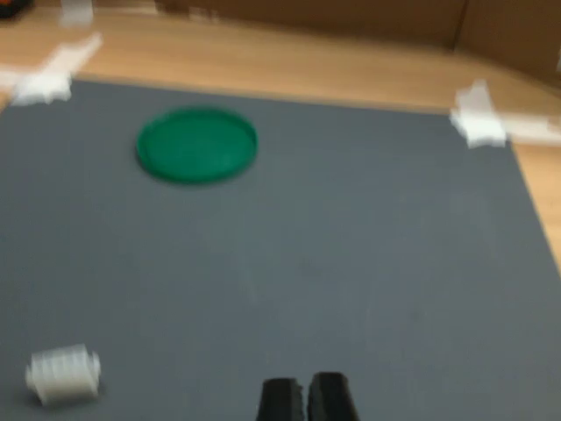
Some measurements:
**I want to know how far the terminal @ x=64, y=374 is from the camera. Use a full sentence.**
The camera sees the terminal @ x=64, y=374 at a depth of 251 mm.

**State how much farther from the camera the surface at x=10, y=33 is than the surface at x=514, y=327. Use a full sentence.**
The depth gap between the surface at x=514, y=327 and the farther surface at x=10, y=33 is 228 mm.

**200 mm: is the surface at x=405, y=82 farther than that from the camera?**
yep

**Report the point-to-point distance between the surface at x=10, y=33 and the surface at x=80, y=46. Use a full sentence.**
The straight-line distance between the surface at x=10, y=33 and the surface at x=80, y=46 is 77 mm.

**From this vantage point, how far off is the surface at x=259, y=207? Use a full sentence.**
Measured from the camera, the surface at x=259, y=207 is 356 mm away.

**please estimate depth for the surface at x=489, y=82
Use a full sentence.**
Looking through the camera, the surface at x=489, y=82 is about 492 mm away.

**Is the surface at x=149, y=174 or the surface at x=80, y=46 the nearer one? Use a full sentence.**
Of the surface at x=149, y=174 and the surface at x=80, y=46, the camera is closer to the surface at x=149, y=174.

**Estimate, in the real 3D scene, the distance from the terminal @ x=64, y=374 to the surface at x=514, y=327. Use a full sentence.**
As the crow flies, the terminal @ x=64, y=374 to the surface at x=514, y=327 is 235 mm.

